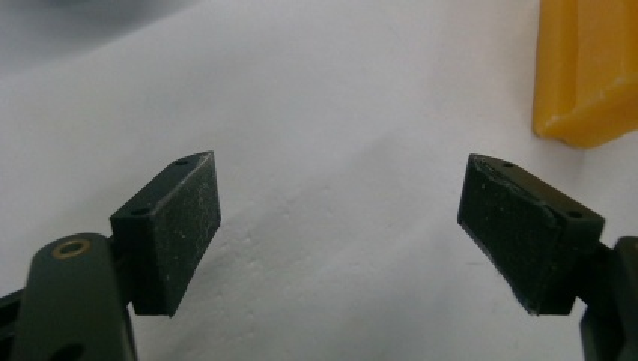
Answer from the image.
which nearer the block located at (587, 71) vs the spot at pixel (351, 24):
the block located at (587, 71)
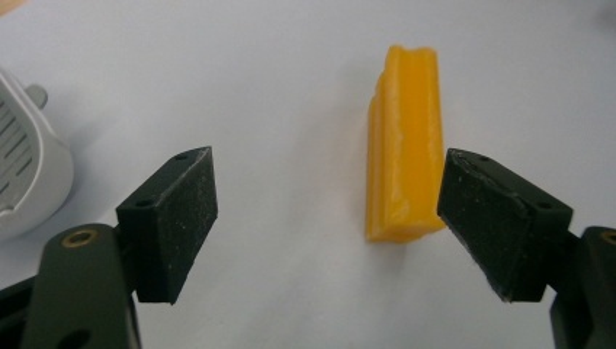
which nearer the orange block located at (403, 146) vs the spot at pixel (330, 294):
the orange block located at (403, 146)
